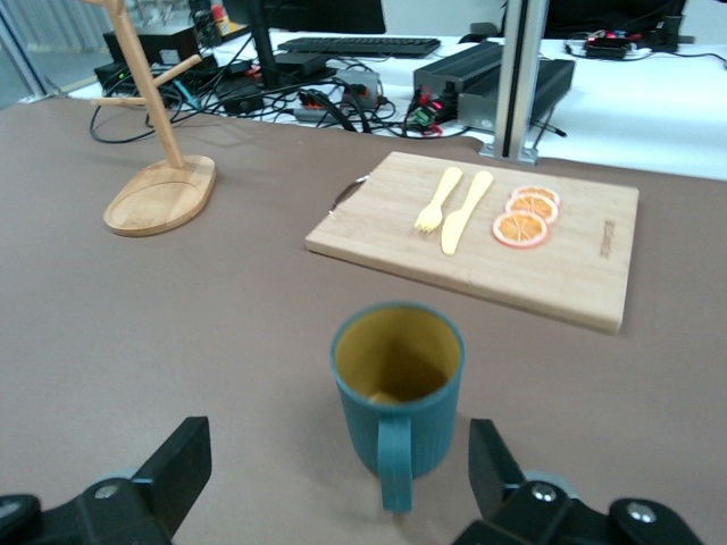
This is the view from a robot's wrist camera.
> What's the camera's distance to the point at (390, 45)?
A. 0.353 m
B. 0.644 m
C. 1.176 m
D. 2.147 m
C
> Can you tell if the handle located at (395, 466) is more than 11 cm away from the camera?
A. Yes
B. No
A
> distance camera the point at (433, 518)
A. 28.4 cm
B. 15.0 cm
A
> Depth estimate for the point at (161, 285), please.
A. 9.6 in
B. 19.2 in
B
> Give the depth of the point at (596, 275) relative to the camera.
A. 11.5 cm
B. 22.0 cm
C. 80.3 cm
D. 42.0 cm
D
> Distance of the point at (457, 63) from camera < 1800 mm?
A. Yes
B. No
A
